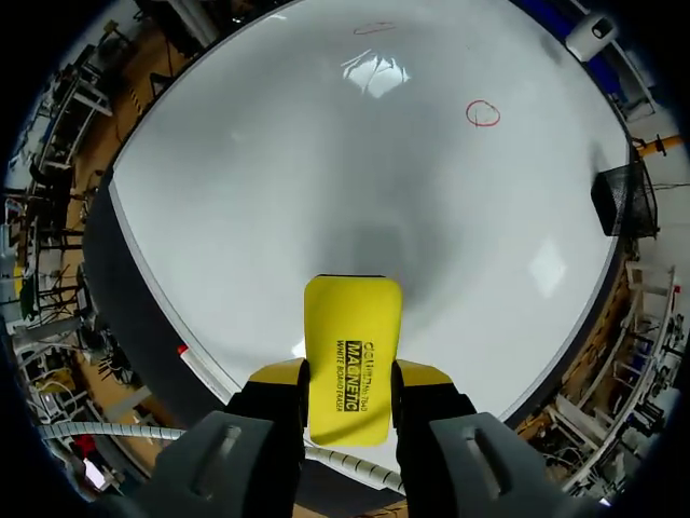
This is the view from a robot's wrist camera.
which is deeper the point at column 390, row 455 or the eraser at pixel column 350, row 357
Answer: The point at column 390, row 455.
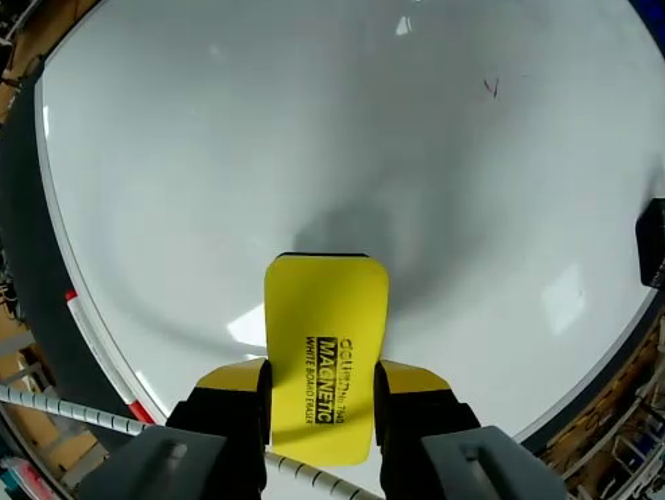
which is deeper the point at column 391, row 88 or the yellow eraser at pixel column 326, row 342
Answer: The point at column 391, row 88.
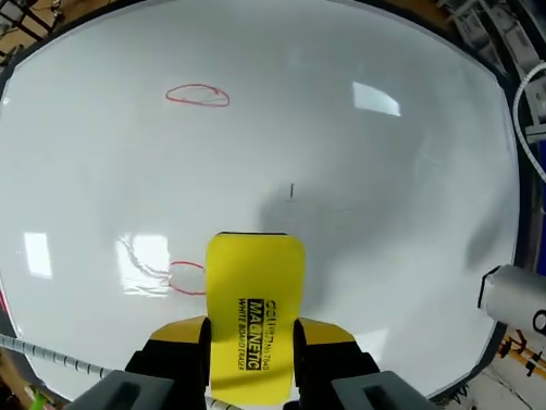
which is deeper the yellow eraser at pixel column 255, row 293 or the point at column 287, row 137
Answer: The point at column 287, row 137.
